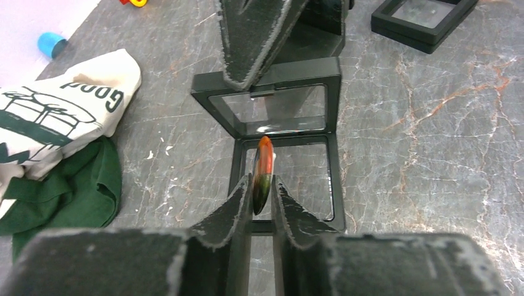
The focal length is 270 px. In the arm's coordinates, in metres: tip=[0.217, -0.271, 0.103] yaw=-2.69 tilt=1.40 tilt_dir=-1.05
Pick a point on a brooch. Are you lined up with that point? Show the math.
Brooch: pixel (264, 159)
Where the gripper would land, going straight down: (262, 182)
Error right in the picture ≈ 0.004 m
Error up in the picture ≈ 0.009 m
Picture right, in the arm's axes = (cos(yaw), sin(yaw)) = (cos(-2.69), sin(-2.69)) = (-0.900, -0.436)
Picture up, in the arm's axes = (-sin(yaw), cos(yaw)) = (0.436, -0.900)
Move = error right · picture right + error up · picture up = 0.004 · (-0.900, -0.436) + 0.009 · (0.436, -0.900) = (0.000, -0.010) m
Target = tip + move = (0.217, -0.271) + (0.000, -0.010) = (0.217, -0.281) m
Distance to move = √(0.000² + (-0.010)²) = 0.010 m
Lined up (within 0.02 m)? 0.010 < 0.02, so yes
